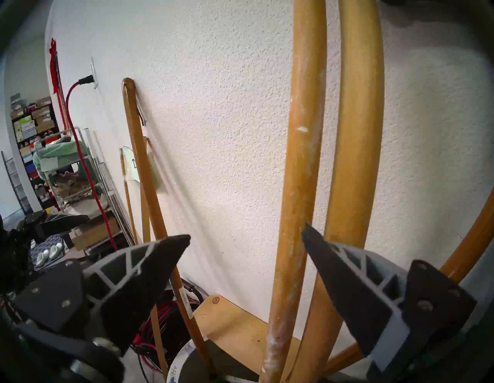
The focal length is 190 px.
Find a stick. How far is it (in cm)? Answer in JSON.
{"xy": [306, 117], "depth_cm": 11.7}
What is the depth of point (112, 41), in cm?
43.1
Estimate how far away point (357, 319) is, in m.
0.06
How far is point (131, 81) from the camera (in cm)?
42.6
